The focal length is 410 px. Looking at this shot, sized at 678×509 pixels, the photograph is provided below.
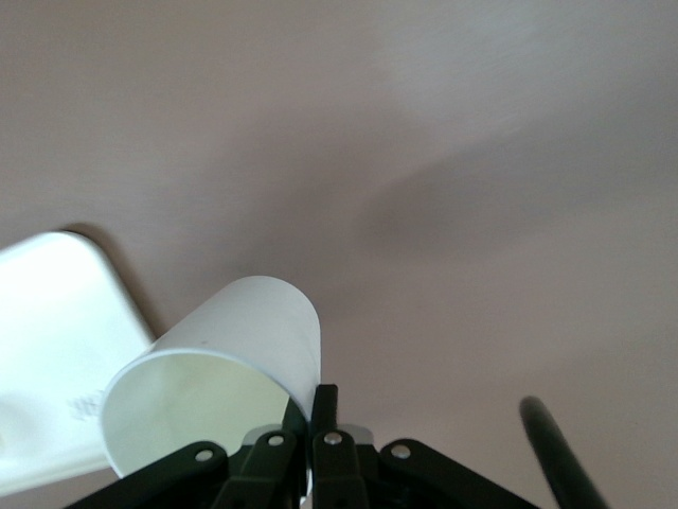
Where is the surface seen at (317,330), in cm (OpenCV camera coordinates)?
(-1.2, 3.6, 19.8)

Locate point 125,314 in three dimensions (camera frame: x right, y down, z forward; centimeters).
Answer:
(-18.3, 4.9, 34.6)

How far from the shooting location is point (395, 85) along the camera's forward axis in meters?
0.271

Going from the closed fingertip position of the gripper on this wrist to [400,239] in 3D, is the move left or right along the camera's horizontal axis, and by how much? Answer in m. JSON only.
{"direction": "right", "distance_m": 0.055}

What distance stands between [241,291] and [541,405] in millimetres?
290

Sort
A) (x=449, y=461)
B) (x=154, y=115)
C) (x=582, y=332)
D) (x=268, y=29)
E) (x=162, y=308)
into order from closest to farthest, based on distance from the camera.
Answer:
(x=449, y=461) < (x=268, y=29) < (x=154, y=115) < (x=582, y=332) < (x=162, y=308)

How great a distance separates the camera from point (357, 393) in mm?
358

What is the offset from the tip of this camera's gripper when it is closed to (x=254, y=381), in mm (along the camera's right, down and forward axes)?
(-32, 2, 37)

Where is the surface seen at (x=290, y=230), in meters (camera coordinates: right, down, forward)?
(-0.038, -0.019, 0.313)

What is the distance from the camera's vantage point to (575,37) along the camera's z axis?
0.253m

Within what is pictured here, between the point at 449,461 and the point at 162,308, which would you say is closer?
the point at 449,461

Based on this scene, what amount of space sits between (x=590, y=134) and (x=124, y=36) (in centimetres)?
32.1

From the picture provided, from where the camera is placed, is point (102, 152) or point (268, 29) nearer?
point (268, 29)

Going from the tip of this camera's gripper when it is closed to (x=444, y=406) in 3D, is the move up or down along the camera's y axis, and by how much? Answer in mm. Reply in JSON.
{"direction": "down", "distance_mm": 70}

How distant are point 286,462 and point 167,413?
0.269 feet

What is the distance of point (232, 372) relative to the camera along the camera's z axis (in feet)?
0.663

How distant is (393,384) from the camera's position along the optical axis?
35.1 centimetres

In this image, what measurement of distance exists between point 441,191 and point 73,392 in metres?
0.377

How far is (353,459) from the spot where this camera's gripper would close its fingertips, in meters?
0.059

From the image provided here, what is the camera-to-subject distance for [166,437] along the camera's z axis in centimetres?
16.2

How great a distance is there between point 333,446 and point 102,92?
29.8 cm

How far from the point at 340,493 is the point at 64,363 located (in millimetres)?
382

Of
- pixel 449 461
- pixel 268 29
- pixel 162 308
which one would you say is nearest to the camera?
pixel 449 461

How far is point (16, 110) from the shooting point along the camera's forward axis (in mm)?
301

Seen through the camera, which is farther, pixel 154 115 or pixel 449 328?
pixel 449 328

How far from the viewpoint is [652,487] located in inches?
14.25

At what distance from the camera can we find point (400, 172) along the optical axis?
290mm
